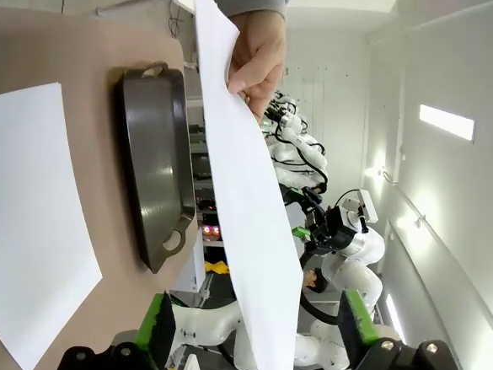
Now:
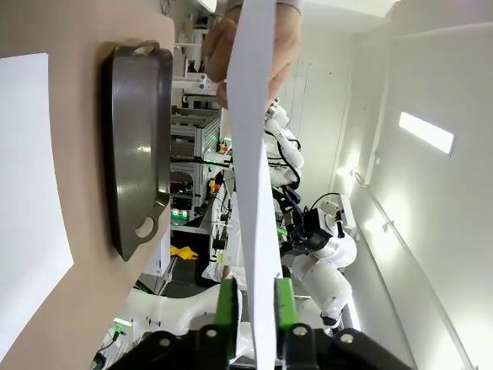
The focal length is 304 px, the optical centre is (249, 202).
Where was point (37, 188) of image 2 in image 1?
[62, 208]
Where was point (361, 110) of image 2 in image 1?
[382, 109]
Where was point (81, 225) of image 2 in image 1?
[108, 241]
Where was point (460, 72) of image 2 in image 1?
[472, 56]
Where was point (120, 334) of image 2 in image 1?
hidden
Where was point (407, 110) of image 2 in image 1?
[426, 103]
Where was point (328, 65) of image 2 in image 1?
[343, 67]
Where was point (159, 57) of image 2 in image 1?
[170, 77]
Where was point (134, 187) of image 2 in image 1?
[159, 206]
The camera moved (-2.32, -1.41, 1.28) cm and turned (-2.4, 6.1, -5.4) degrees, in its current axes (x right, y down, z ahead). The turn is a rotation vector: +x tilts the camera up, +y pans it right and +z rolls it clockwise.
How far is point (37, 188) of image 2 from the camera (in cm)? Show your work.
Match in image 1: (62, 208)
Lens distortion: too large to triangulate
Depth ≈ 29.9 cm
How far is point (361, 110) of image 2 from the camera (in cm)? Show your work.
Match in image 1: (382, 109)
Lens distortion: too large to triangulate
Depth ≈ 402.9 cm
